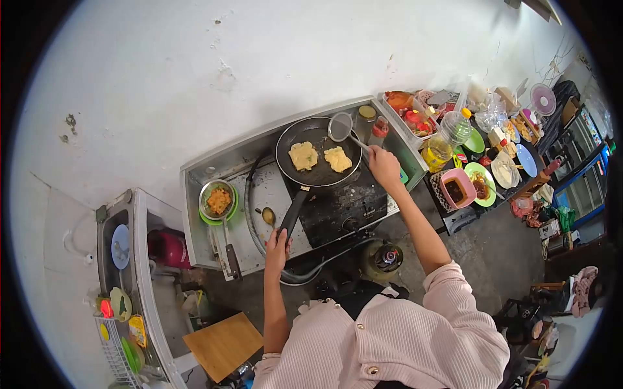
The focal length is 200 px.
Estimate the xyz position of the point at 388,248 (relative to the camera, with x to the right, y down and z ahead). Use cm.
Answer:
(41.1, 27.8, 105.9)

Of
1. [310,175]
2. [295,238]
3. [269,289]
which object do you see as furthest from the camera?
[295,238]

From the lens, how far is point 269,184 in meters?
0.75

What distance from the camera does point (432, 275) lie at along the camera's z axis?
314 millimetres

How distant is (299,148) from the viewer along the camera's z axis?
2.028ft

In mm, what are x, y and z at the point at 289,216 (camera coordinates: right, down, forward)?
(-62, 40, 466)

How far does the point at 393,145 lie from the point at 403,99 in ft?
0.60

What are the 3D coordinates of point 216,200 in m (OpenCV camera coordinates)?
(-0.376, 0.001, 0.687)

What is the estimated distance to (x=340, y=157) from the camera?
0.59m

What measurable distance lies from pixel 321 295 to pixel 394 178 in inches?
42.55

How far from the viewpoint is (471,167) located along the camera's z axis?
65.3 cm

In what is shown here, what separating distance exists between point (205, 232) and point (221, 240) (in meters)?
0.07

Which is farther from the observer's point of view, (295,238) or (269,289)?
(295,238)

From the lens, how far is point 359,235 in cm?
116.4

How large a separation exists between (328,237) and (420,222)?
306 mm

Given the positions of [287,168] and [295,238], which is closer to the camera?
[287,168]

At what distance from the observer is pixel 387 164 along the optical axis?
0.42 m

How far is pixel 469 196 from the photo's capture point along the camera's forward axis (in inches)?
23.19

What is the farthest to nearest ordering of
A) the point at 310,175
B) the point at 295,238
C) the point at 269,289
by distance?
the point at 295,238 → the point at 310,175 → the point at 269,289

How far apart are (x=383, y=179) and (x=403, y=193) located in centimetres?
5.3

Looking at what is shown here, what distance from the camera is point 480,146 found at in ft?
2.21

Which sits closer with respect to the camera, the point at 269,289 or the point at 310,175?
the point at 269,289

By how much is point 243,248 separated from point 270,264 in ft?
1.02
